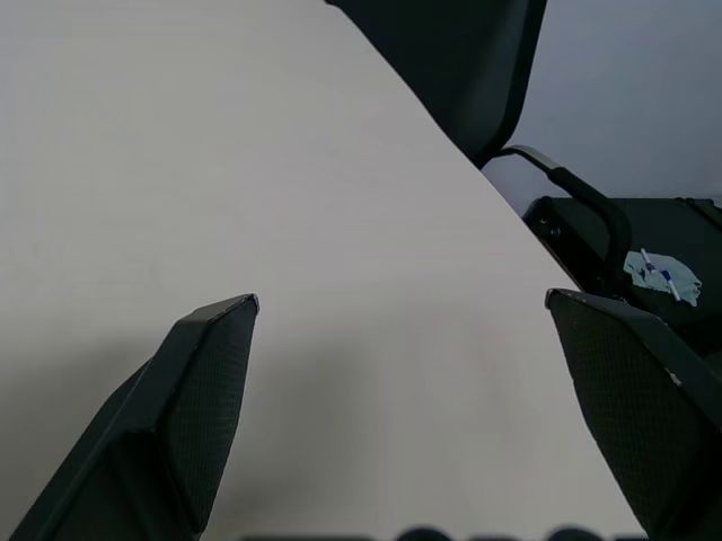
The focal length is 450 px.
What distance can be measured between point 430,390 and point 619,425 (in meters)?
0.081

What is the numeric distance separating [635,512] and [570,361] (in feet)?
0.100

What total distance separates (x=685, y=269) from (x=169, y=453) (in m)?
1.067

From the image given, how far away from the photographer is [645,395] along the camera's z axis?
70 mm

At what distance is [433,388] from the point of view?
154 mm

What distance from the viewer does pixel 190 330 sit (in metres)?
0.075

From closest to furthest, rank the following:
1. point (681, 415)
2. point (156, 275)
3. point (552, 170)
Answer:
point (681, 415)
point (156, 275)
point (552, 170)

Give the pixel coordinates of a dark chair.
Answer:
(475, 55)

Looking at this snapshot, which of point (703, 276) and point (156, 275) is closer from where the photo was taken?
point (156, 275)

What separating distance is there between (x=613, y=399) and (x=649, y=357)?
0.013 m

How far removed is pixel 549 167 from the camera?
78.8 cm

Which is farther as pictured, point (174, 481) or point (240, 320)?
point (240, 320)

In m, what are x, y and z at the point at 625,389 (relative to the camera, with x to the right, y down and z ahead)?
(0.046, 0.020, 0.075)

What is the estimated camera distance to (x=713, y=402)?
0.061 meters

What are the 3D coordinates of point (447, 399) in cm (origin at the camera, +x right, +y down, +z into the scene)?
(3.1, 4.4, 15.1)

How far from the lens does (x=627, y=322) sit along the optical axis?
7.6 centimetres

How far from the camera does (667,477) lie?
0.216 feet

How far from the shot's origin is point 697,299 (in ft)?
2.772
